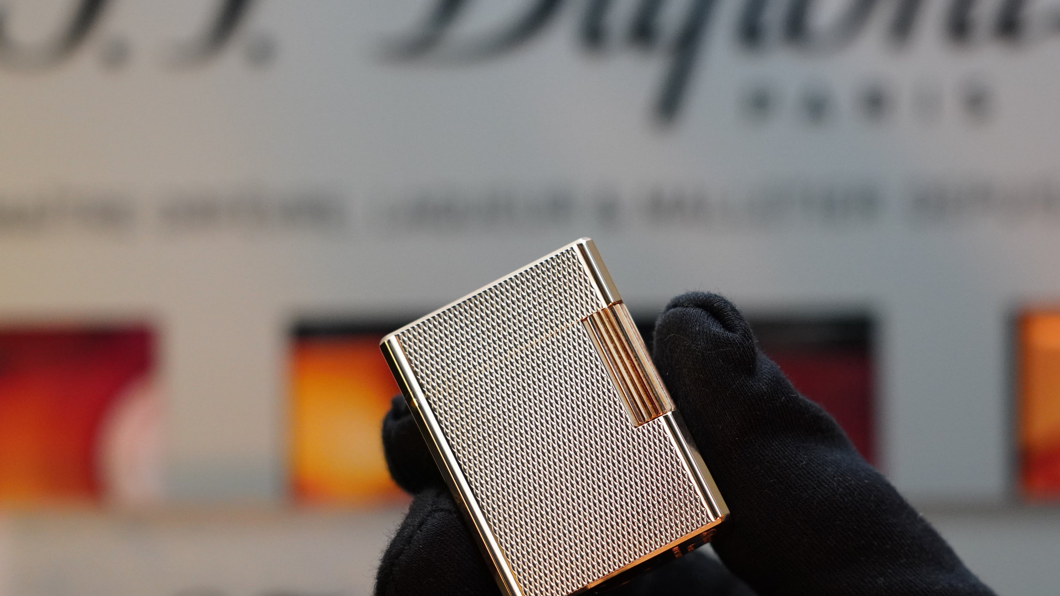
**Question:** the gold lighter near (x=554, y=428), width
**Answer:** Around 3.5cm

